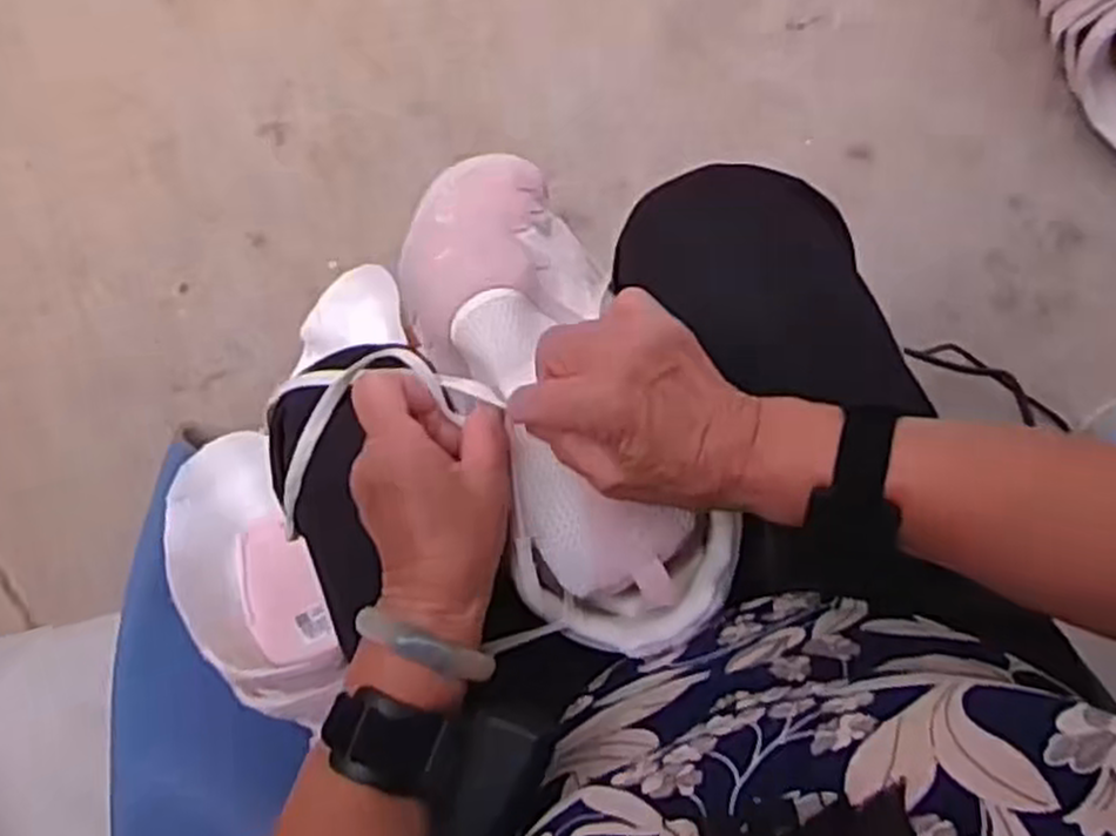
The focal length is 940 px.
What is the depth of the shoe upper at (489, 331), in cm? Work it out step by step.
Edge pixels: (432, 179), (693, 636)
True span ≈ 27.9 cm
Apparent span = √((693 - 432)² + (636 - 179)²) = 526 px
Depth = focal length × true span / apparent span = 940 × 27.9 / 526 = 49.9 cm
